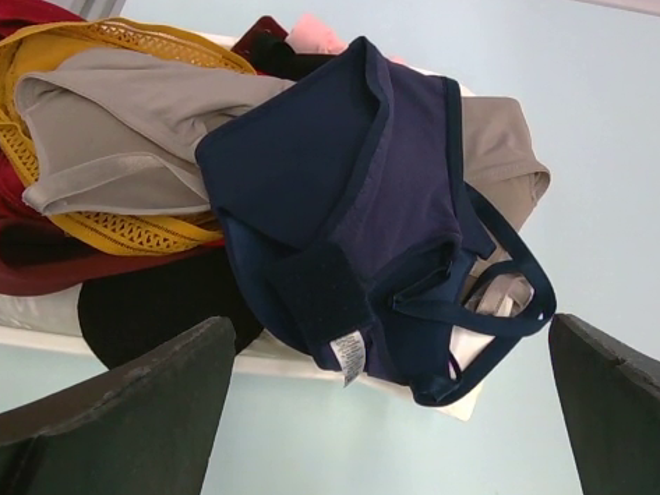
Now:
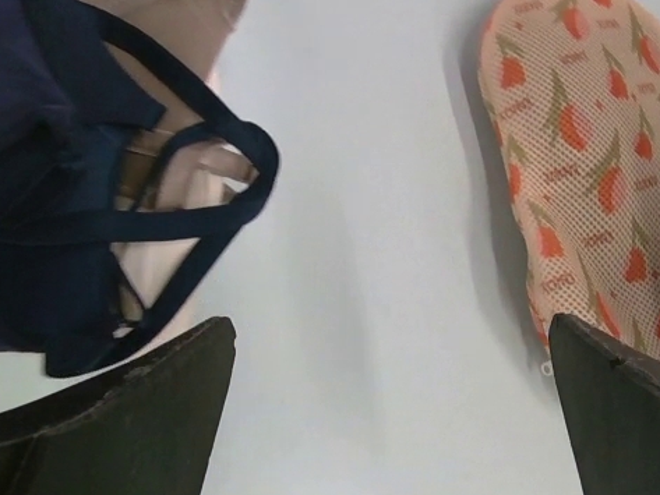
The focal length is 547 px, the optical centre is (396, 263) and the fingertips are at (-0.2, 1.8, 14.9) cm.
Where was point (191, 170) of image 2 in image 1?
[503, 291]
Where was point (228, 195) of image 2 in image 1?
[513, 312]
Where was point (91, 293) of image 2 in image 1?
[437, 354]
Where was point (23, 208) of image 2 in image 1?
[414, 291]
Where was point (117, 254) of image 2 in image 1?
[450, 334]
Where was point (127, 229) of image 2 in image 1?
[461, 319]
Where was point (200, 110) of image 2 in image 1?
[510, 252]
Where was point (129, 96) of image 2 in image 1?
[478, 235]
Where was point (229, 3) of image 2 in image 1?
[536, 188]
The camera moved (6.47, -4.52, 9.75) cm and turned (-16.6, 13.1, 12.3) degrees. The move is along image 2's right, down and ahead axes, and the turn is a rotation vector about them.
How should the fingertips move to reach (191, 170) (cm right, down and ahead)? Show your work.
In image 1: (503, 291)
Lens distortion: small
With the camera's turn undone = (503, 291) rotated by (16.6, -13.1, -12.3) degrees = (364, 121)
Parallax in x = 364 − 191 = 173 px
Pixels from centre = 364 − 396 = -32 px
Depth = (focal length × move right − pixels from centre × move ahead) / parallax = (547 × 6.47 − (-32) × 9.75) / 173 = (3539.09 − (-312)) / 173 = 3851.09 / 173 = 22.3 cm
Right of the camera = (x − centre x) × depth / focal length = (191 − 396) × 22.3 / 547 = -8.4 cm
Down from the camera = (y − centre y) × depth / focal length = (170 − 263) × 22.3 / 547 = -3.8 cm
From the fingertips = (right, down, depth) − fingertips = (-8.4, -3.8, 22.3) − (-0.2, 1.8, 14.9) = (-8.2, -5.6, 7.4) cm
Would the fingertips close on that exact spot? no
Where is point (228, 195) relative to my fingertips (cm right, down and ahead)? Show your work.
In image 1: (513, 312)
Lens distortion: small
With the camera's turn undone = (513, 312) rotated by (16.6, -13.1, -12.3) degrees = (378, 140)
Parallax in x = 378 − 228 = 150 px
Pixels from centre = 378 − 396 = -18 px
Depth = (focal length × move right − pixels from centre × move ahead) / parallax = (547 × 6.47 − (-18) × 9.75) / 150 = (3539.09 − (-175.5)) / 150 = 3714.59 / 150 = 24.8 cm
Right of the camera = (x − centre x) × depth / focal length = (228 − 396) × 24.8 / 547 = -7.6 cm
Down from the camera = (y − centre y) × depth / focal length = (195 − 263) × 24.8 / 547 = -3.1 cm
From the fingertips = (right, down, depth) − fingertips = (-7.6, -3.1, 24.8) − (-0.2, 1.8, 14.9) = (-7.4, -4.9, 9.9) cm
Would the fingertips close on that exact spot? no
